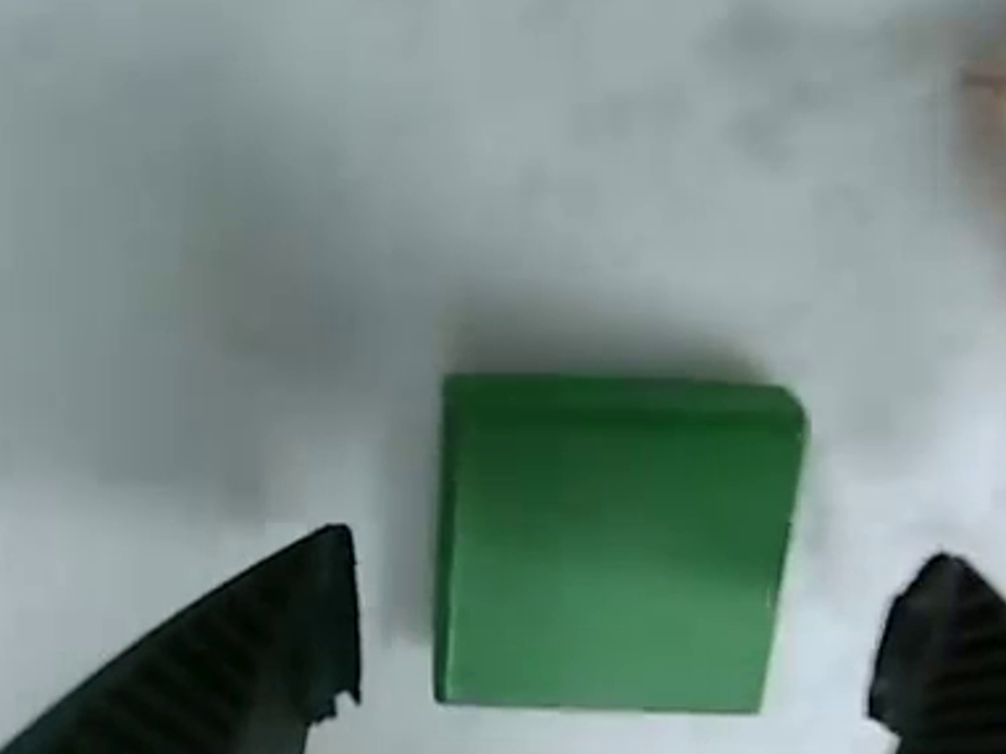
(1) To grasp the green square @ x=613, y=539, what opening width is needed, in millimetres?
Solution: 35 mm.
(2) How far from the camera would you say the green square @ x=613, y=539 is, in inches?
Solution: 4.6 in.
